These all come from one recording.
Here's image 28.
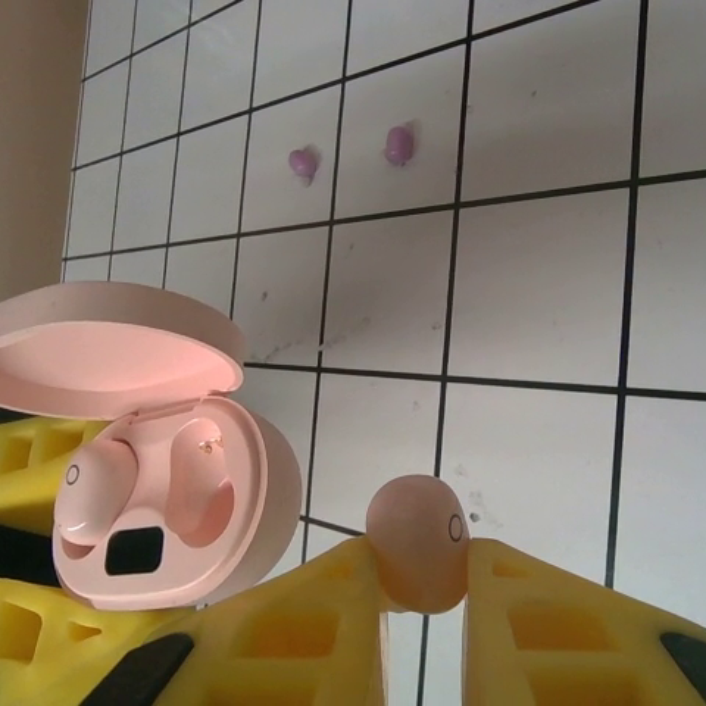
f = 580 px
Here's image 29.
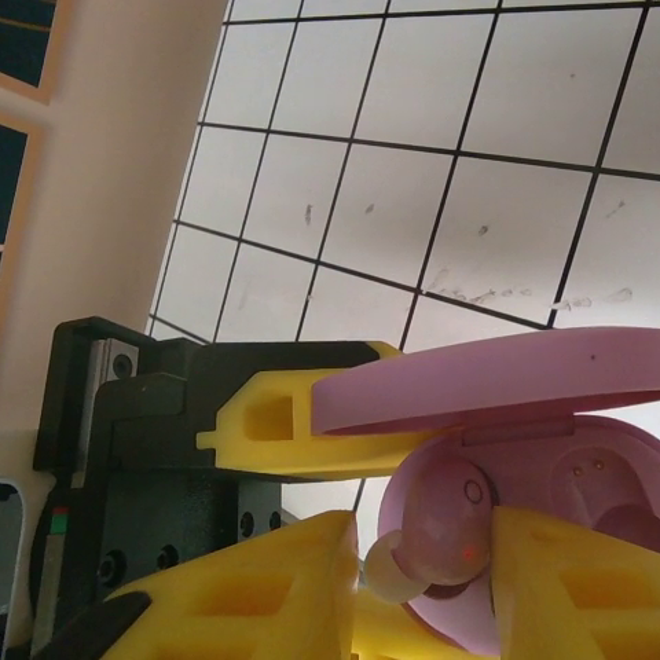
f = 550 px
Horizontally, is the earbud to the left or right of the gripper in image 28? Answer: Left.
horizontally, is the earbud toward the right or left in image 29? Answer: Right.
